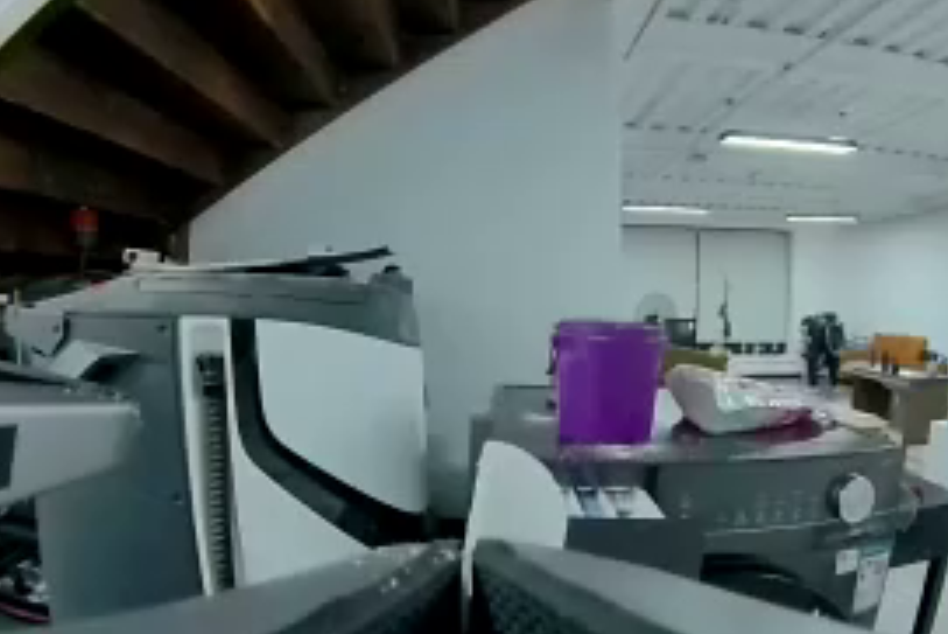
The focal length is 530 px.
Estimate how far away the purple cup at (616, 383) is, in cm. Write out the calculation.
True span ≈ 14.7 cm
Edges: (554, 383), (659, 383)
Apparent span = 659 − 554 = 105 px
Distance from the camera = focal length × true span / apparent span = 530 × 14.7 / 105 = 74.2 cm
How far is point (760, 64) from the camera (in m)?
2.797
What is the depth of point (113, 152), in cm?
158.4
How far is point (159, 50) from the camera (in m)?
1.156
